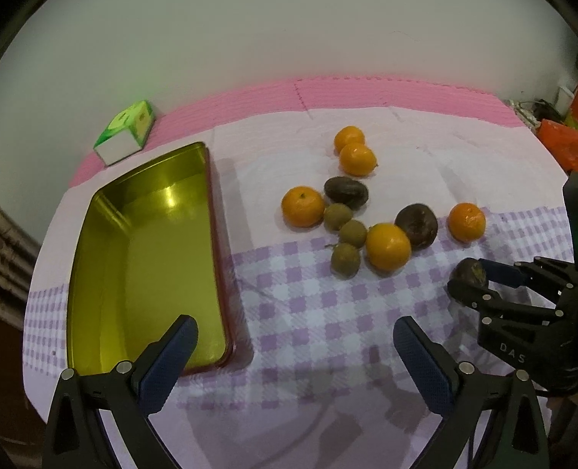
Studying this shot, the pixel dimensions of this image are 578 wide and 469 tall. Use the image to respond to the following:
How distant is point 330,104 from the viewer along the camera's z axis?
0.353 meters

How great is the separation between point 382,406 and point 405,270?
0.116 meters

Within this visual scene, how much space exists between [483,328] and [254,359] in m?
0.162

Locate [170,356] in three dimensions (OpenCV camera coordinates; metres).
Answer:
(-0.048, 0.048, 0.076)

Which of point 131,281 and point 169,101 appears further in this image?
point 169,101

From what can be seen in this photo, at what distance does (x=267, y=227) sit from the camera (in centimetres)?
22.4

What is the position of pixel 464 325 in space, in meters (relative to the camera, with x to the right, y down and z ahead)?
(0.152, 0.076, 0.150)

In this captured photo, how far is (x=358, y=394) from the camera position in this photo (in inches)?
5.29

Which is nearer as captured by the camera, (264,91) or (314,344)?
(314,344)

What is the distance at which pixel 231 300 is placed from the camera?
187 millimetres

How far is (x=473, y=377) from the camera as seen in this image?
0.050 meters

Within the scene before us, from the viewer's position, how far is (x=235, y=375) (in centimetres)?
15.2

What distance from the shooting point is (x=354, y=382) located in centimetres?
14.0

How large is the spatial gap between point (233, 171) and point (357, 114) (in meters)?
0.217

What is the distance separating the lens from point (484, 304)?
11.3cm

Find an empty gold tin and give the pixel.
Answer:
(142, 258)

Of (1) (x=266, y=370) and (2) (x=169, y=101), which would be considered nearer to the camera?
(1) (x=266, y=370)

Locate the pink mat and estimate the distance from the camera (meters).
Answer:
(371, 94), 0.369 meters

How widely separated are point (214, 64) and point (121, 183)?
307 millimetres
